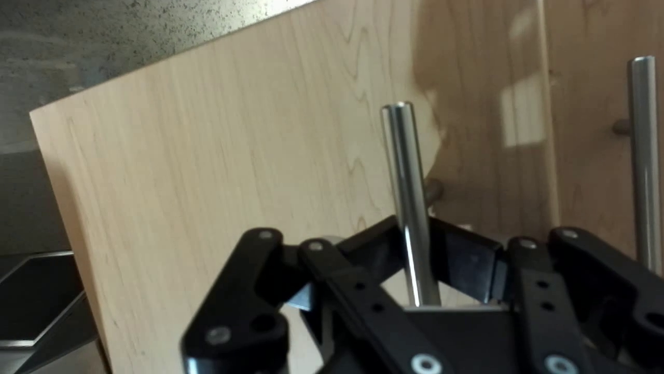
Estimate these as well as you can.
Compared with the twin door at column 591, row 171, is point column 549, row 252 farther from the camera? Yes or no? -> No
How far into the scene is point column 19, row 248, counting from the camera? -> Point column 19, row 248 sits about 83.7 cm away.
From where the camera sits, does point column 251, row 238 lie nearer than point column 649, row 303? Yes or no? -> No
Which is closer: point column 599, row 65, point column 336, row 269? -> Pretty sure it's point column 336, row 269.
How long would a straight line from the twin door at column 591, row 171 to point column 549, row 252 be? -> About 14.8 cm, straight-line.
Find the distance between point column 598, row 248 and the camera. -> It's 11.8 cm away.
